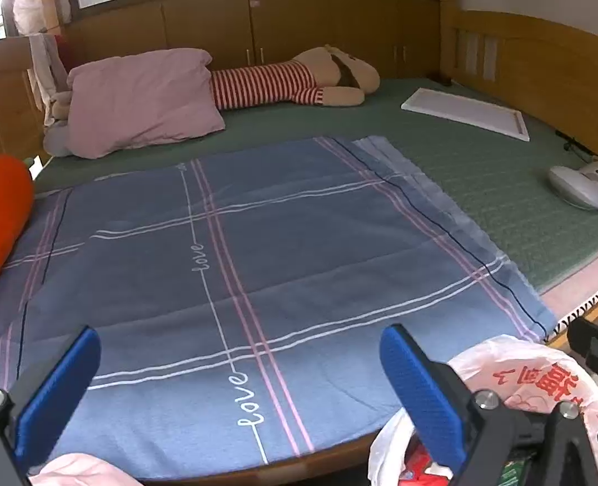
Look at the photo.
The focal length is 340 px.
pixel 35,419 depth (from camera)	5.5 centimetres
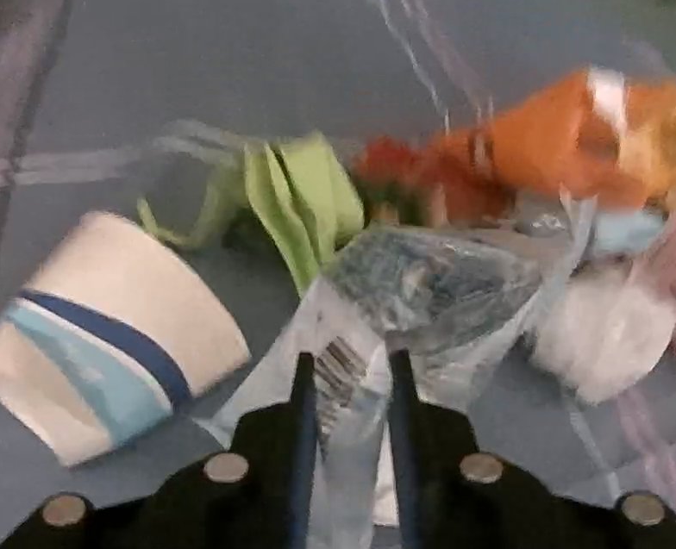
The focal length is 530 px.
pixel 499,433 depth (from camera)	22.1 centimetres
